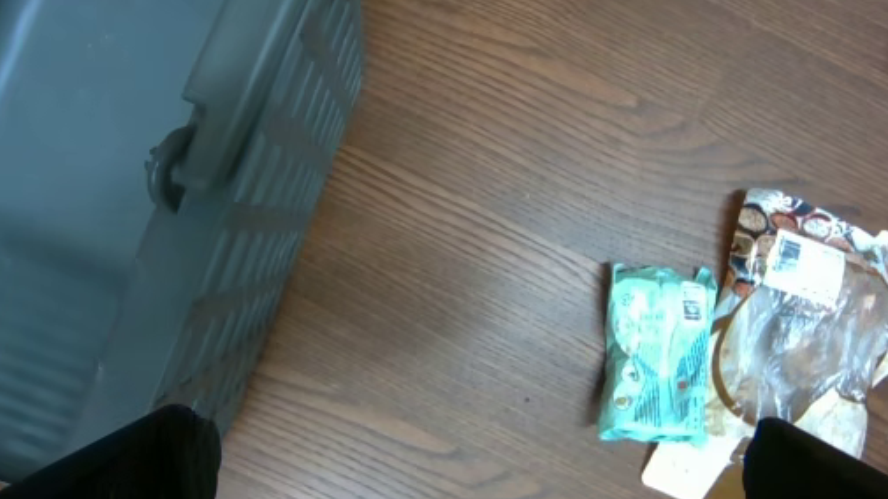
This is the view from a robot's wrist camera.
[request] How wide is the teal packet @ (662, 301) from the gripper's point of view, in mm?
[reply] That'd be about 70 millimeters.
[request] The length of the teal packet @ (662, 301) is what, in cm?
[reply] Estimated 11.5 centimeters.
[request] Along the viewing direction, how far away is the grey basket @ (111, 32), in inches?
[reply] The grey basket @ (111, 32) sits about 15.0 inches away.
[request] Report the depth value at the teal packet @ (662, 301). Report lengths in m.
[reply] It's about 0.389 meters away.
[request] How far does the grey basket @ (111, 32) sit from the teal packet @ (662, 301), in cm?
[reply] 41.4 centimeters or so.
